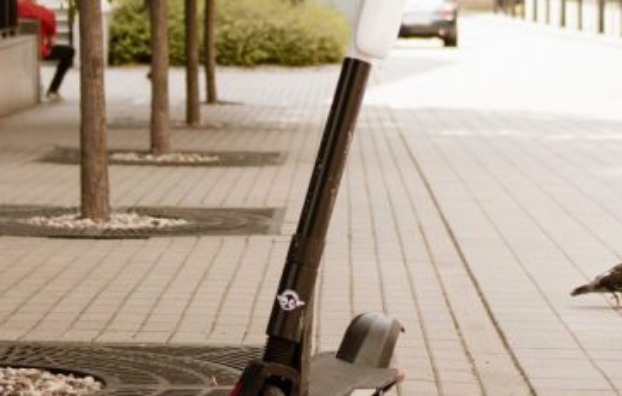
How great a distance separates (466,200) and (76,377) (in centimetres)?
759

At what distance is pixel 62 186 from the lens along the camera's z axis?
16.7 meters

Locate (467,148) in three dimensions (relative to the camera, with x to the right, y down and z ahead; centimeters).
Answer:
(145, -45, 2076)

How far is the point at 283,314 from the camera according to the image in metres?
6.68

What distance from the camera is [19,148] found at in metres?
20.7

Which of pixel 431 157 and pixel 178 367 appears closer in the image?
pixel 178 367

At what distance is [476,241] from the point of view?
13142mm

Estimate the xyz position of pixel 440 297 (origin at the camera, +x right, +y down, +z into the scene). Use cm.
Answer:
(62, 47, 1079)

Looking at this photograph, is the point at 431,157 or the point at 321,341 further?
the point at 431,157

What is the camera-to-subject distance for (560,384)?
8.39 meters

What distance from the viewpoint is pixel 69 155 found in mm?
19673

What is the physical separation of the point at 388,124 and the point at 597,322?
14.4m

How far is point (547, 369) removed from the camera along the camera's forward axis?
28.7ft

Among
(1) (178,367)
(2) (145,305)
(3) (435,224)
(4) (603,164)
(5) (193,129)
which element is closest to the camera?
(1) (178,367)

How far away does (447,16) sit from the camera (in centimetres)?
5211

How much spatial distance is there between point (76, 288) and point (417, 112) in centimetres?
1582

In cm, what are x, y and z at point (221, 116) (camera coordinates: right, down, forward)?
(-103, -94, 2588)

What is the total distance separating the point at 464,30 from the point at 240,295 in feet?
203

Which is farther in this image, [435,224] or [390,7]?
[435,224]

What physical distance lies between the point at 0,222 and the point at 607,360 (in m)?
5.85

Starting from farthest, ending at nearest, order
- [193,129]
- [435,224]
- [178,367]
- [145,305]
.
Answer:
[193,129]
[435,224]
[145,305]
[178,367]

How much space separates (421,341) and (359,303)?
1.16m

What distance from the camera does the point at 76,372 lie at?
8416 millimetres
